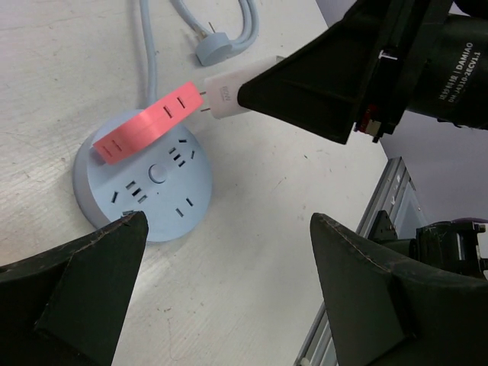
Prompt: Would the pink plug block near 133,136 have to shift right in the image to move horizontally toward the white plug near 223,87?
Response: Yes

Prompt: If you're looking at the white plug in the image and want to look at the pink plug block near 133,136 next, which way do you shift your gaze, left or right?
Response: Left

